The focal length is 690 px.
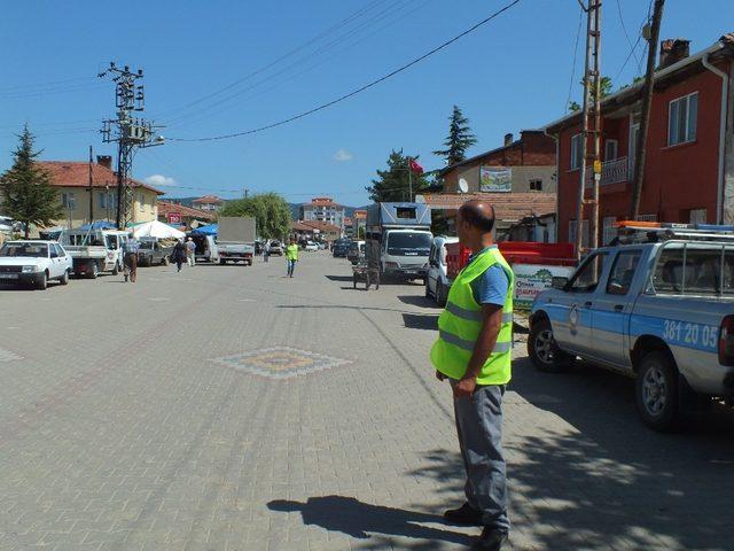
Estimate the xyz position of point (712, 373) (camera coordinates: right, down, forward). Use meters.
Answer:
(2.80, 0.79, 5.63)

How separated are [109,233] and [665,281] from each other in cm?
2896

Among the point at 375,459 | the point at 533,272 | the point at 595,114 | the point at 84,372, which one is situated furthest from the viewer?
the point at 595,114

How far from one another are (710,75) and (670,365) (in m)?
13.2

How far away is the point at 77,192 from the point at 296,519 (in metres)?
66.9

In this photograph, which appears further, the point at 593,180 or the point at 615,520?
the point at 593,180

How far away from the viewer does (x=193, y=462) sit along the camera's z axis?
5.31m

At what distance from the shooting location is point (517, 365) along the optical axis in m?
10.0

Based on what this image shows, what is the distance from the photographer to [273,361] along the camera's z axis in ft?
32.1

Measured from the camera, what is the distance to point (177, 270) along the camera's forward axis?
35500 millimetres

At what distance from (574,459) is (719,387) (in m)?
1.33

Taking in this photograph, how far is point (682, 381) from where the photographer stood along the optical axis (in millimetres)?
6043

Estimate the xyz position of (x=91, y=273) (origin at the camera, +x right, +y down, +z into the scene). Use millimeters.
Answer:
(-11134, -69, 28047)

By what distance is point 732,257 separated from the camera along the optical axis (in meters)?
7.29

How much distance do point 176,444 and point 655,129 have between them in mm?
17708

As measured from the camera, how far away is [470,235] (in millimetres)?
3912

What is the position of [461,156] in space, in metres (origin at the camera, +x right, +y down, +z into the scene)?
(10.30, -12.92, 75.62)

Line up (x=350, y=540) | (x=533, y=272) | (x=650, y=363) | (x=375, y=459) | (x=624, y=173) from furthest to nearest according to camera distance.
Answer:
(x=624, y=173)
(x=533, y=272)
(x=650, y=363)
(x=375, y=459)
(x=350, y=540)

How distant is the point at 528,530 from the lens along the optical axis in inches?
163

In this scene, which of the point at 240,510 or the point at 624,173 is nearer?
the point at 240,510

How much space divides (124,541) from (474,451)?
2.02 meters

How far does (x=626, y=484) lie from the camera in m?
4.96

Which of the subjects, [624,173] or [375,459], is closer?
[375,459]
